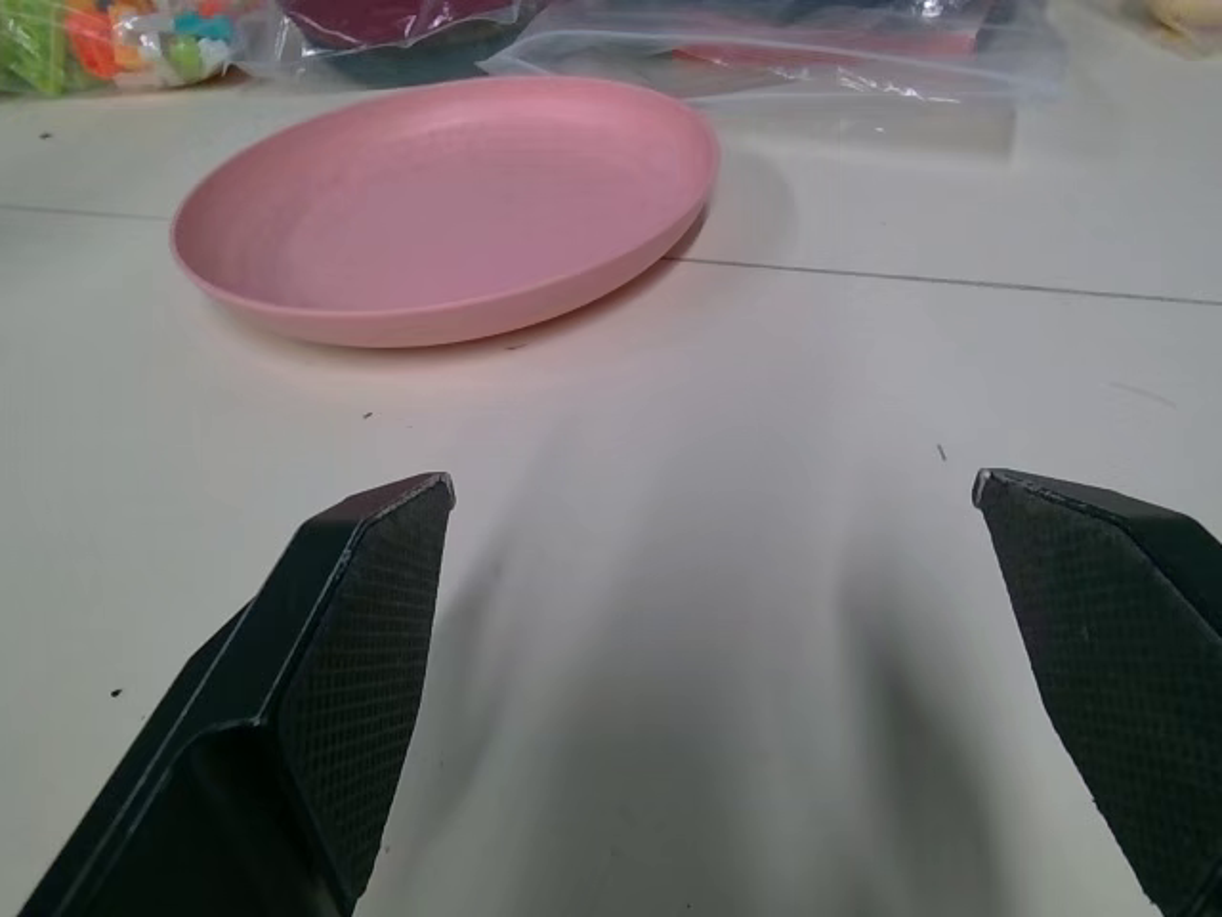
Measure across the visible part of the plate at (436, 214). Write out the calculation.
Actual span ≈ 18.5 cm
Edge pixels: (175, 255), (715, 171)
Apparent span = √((715 − 175)² + (255 − 171)²) = 546 px
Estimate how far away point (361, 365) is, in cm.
23.4
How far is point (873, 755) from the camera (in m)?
0.135
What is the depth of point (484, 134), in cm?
33.5
